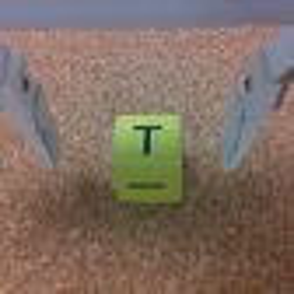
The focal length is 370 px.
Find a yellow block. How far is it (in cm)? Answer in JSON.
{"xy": [152, 159], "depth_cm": 17.2}
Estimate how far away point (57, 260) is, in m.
0.184
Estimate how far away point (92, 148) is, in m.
0.231
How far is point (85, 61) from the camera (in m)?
0.292
